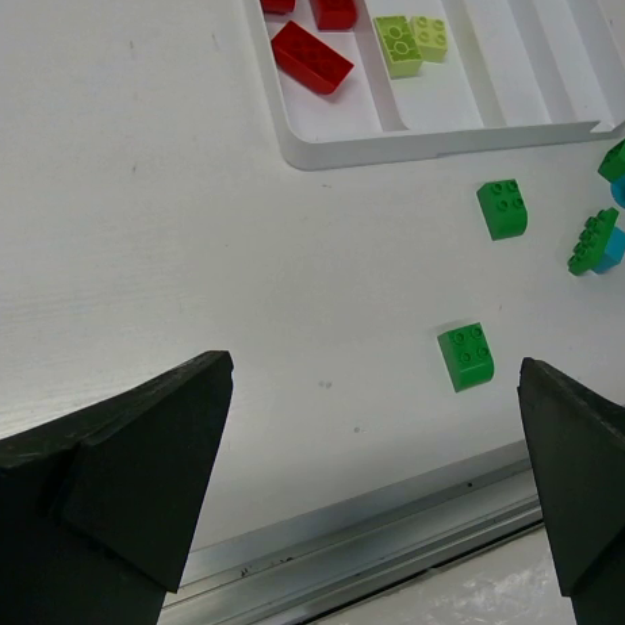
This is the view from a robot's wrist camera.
1. Is the green brick at (464, 346) closer to the image's right edge than to its left edge?
yes
2. Where would you grab the yellow-green brick at (430, 35), its right or left side, to pull it in toward the middle of the image?
left
3. If the green brick at (464, 346) were knocked straight sideways toward the closer of the photo's left and right edges, which edge would it head for, right or left?
right
